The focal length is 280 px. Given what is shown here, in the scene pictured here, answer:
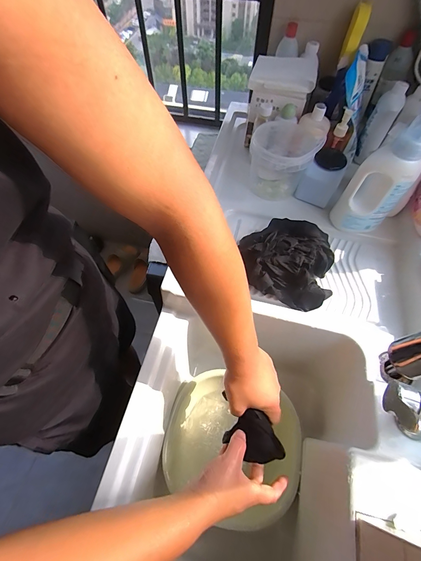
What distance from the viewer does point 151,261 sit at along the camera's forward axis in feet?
2.231

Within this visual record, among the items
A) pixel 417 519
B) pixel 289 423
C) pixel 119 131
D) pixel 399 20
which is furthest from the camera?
pixel 399 20

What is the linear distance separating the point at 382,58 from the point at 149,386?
95.6cm

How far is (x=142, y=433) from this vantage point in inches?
19.73

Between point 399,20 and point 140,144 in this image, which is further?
point 399,20

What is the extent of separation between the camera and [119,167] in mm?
227

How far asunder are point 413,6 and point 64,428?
1150mm

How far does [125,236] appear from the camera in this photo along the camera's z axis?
178.5cm

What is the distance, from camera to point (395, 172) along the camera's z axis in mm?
508

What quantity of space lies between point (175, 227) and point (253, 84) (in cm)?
61.1

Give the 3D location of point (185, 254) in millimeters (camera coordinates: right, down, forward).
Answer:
(-28, -29, 305)

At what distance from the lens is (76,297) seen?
399 millimetres

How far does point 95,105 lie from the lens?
0.644ft

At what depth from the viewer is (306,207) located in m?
0.704

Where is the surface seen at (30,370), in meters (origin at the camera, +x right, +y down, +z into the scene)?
(-0.233, 0.116, 0.358)

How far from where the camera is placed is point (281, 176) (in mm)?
709

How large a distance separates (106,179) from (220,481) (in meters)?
0.397

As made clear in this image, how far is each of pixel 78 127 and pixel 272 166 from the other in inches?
19.59

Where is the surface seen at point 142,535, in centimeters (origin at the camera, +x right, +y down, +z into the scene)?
(-7.4, 27.6, 29.9)

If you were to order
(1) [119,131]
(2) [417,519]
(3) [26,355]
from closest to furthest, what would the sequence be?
(1) [119,131] < (3) [26,355] < (2) [417,519]

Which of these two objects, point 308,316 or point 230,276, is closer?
point 230,276

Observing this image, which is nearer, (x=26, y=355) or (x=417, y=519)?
(x=26, y=355)

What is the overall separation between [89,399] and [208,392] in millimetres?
271
